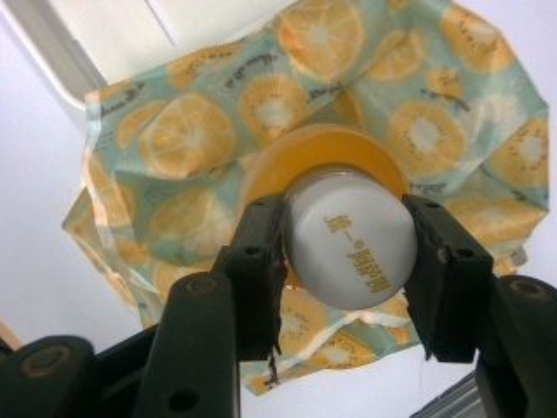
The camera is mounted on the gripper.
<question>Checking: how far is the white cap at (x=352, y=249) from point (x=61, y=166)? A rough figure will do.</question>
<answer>approximately 25 centimeters</answer>
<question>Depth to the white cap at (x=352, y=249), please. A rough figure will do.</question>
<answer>approximately 9 centimeters</answer>
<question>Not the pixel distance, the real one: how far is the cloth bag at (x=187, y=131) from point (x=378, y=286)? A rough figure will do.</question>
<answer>approximately 13 centimeters</answer>
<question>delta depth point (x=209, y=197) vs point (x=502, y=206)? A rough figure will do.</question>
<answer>approximately 8 centimeters</answer>
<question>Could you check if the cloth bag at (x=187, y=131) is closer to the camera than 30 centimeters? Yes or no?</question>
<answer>yes</answer>
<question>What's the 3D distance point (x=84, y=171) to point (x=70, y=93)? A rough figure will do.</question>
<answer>approximately 6 centimeters</answer>
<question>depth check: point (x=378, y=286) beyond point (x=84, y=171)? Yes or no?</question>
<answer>no</answer>
